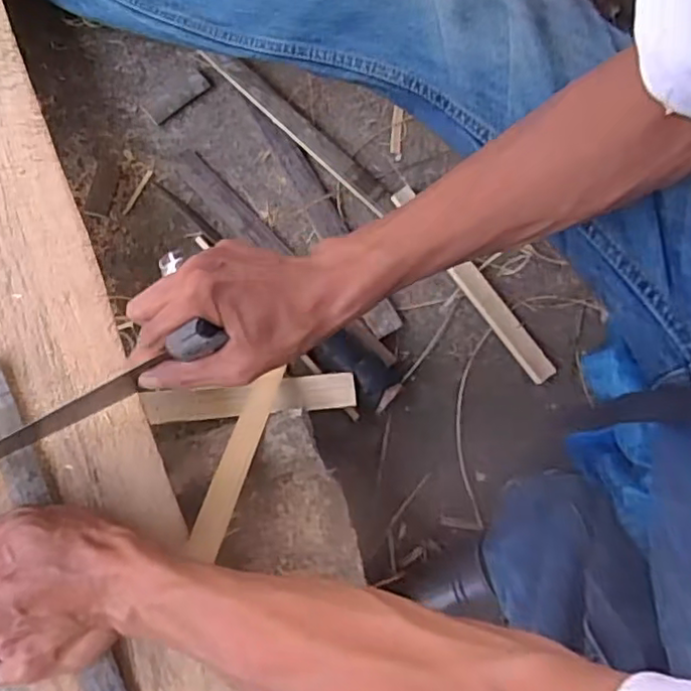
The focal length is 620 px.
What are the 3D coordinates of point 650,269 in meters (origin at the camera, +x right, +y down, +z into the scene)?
(0.190, -0.055, 0.442)

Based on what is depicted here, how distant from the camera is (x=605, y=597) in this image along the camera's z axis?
0.42 meters

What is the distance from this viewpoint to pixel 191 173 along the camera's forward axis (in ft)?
2.02

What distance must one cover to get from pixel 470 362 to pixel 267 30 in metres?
0.38

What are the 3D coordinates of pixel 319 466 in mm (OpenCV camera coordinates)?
(-27, 90, 520)

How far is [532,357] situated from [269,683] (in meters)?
0.43

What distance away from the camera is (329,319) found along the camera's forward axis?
377mm

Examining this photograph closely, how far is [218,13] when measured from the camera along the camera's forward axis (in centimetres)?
50.9

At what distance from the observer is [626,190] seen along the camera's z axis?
1.217 ft

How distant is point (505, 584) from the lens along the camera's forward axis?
52.4 centimetres

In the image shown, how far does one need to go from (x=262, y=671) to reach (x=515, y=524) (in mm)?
292

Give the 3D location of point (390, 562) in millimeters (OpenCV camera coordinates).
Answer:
(31, 187, 621)

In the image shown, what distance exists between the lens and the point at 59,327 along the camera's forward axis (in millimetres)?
454

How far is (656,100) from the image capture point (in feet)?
1.13

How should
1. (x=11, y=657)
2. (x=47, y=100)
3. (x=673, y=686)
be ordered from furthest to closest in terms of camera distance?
(x=47, y=100) → (x=11, y=657) → (x=673, y=686)

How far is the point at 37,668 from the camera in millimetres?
382

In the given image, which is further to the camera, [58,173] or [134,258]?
[134,258]

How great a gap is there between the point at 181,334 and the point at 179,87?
1.297 feet

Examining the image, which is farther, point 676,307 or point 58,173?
point 58,173

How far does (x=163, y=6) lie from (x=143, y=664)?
53.8 cm

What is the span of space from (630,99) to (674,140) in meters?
0.03

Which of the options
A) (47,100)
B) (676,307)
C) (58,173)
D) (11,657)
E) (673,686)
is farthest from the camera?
(47,100)

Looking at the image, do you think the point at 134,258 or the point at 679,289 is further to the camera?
the point at 134,258
